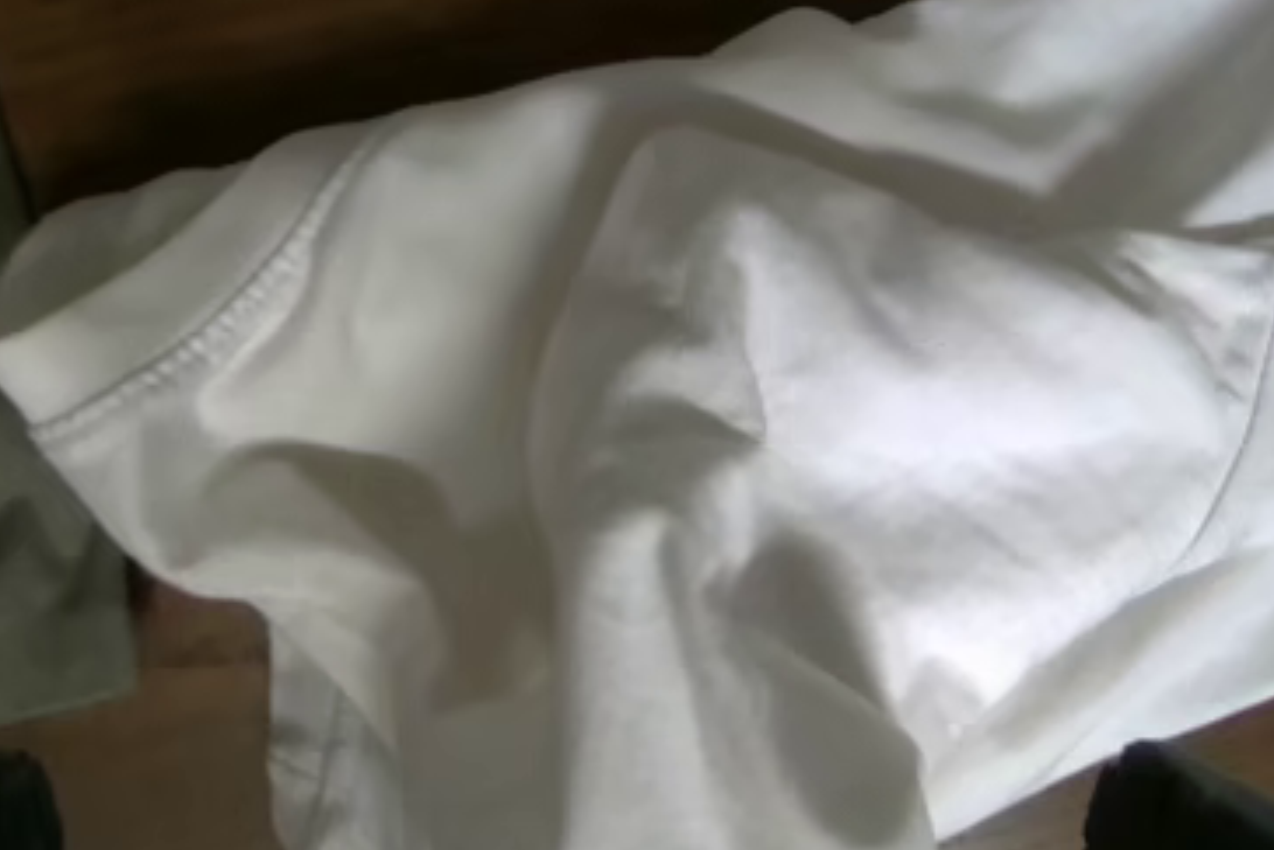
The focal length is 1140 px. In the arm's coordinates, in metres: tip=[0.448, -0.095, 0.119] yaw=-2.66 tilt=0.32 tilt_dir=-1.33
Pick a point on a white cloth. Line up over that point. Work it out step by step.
White cloth: pixel (817, 418)
Where the gripper would land: (531, 527)
Offset right in the picture: about 0.042 m
Offset up in the picture: about 0.021 m
Picture right, in the arm's axes = (cos(yaw), sin(yaw)) = (cos(-2.66), sin(-2.66)) = (-0.886, -0.463)
Picture up, in the arm's axes = (-sin(yaw), cos(yaw)) = (0.463, -0.886)
Move = offset right * picture right + offset up * picture up = 0.042 * (-0.886, -0.463) + 0.021 * (0.463, -0.886) = (-0.027, -0.038) m
Target = tip + move = (0.448, -0.095) + (-0.027, -0.038) = (0.421, -0.133) m
Length of the move = sqrt((-0.027)^2 + (-0.038)^2) = 0.047 m
Lined up to begin with (within 0.02 m)? 0.047 >= 0.02, so no
